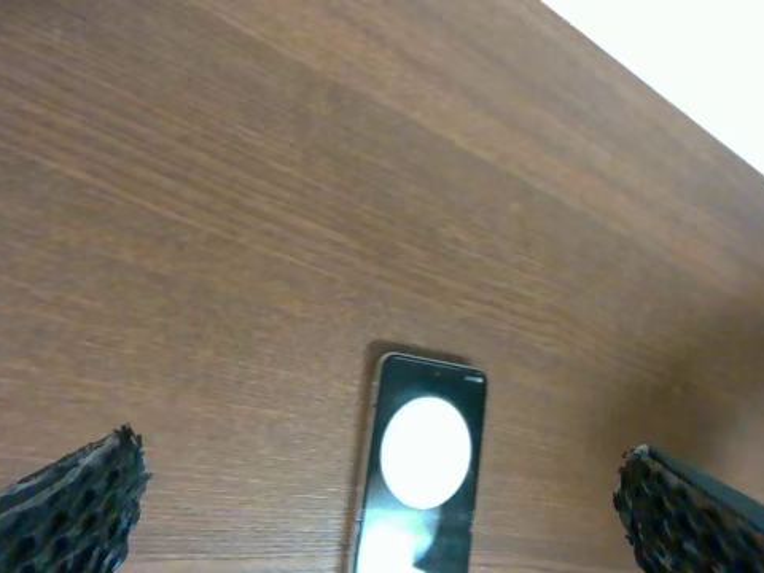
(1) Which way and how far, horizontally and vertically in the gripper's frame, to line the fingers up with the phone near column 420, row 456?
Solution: Right 1.5 centimeters / down 12.5 centimeters.
